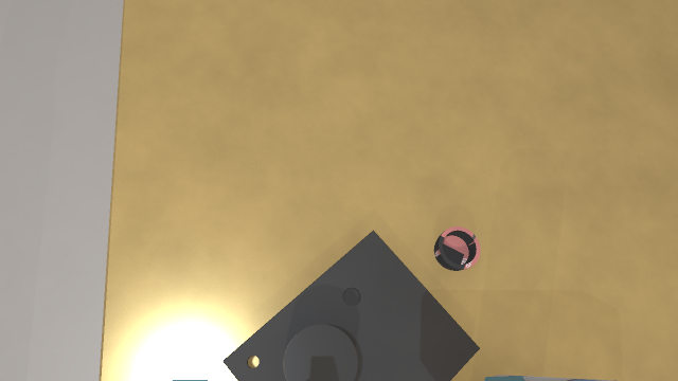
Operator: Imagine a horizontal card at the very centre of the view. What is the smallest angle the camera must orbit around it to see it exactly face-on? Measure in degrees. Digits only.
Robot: 22
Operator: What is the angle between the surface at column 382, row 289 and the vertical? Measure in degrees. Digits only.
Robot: 90
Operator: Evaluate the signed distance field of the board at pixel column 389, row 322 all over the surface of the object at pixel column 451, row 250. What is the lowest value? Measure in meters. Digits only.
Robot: 0.025
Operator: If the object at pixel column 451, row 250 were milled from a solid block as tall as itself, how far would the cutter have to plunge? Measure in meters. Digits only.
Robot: 0.012
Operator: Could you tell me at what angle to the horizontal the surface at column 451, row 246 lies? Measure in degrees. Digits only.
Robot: 0
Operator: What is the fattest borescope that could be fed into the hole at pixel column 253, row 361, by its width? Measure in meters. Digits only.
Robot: 0.008
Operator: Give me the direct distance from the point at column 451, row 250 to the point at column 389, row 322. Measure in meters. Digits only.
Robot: 0.079
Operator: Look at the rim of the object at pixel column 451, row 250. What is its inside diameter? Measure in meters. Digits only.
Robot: 0.027
